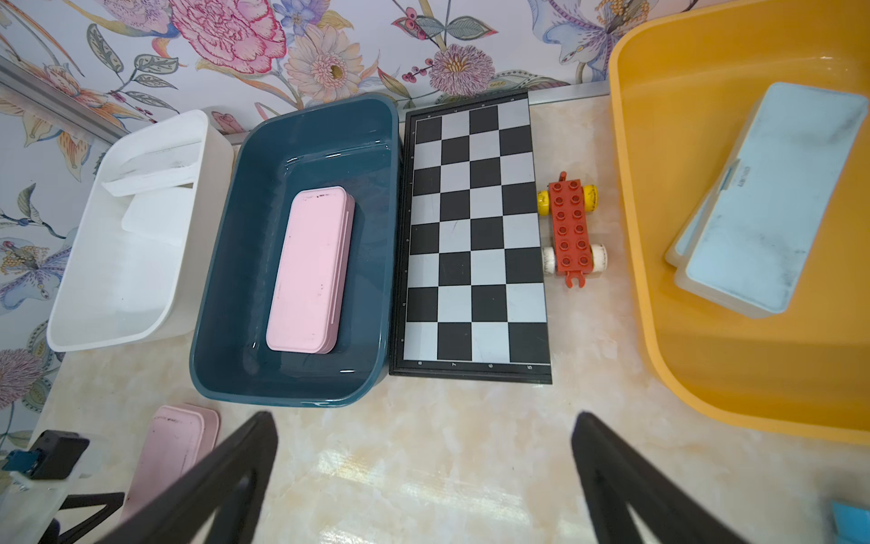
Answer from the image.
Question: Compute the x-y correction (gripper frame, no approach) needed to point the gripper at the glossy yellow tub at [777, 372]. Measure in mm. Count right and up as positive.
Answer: 296, -105

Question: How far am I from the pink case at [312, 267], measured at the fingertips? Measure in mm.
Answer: 323

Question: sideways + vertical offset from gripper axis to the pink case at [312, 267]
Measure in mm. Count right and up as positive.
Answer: -144, -89

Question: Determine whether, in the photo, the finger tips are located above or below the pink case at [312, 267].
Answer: below

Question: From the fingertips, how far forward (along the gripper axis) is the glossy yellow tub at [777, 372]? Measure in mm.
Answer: 130

